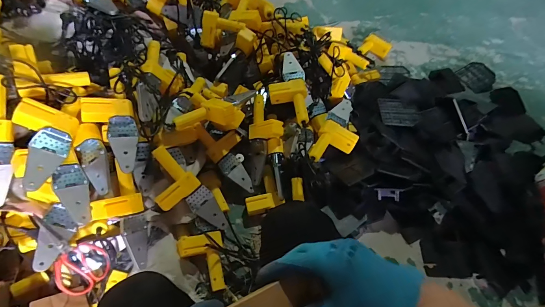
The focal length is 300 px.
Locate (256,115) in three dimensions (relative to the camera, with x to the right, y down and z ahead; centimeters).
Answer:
(-4.9, -12.0, 93.2)

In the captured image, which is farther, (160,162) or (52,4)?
(52,4)

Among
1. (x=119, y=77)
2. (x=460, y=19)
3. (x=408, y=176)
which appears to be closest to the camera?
(x=119, y=77)

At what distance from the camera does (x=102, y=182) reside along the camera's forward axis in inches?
27.02

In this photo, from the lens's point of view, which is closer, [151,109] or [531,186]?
[151,109]

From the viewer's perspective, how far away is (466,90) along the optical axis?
125.5 cm

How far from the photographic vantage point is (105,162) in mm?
698

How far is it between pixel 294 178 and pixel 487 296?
605 millimetres

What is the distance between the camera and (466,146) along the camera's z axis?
3.143 ft

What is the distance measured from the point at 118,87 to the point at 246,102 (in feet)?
1.239

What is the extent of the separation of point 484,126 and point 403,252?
0.540 m

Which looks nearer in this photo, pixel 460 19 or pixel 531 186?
pixel 531 186

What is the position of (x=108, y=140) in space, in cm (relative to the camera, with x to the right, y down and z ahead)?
(-40.8, -3.3, 73.4)

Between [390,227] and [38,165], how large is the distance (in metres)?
0.899

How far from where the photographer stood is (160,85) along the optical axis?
82.8 cm

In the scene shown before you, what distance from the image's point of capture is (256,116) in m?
0.930

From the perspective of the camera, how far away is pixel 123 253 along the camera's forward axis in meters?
0.750

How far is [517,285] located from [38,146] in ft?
4.060

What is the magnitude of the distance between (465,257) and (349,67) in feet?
2.587

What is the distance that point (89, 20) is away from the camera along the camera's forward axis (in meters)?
0.868

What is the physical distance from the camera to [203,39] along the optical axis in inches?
39.42

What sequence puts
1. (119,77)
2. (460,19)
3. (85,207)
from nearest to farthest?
(85,207)
(119,77)
(460,19)

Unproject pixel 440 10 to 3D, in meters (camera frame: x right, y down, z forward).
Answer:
(0.886, -0.757, 1.560)
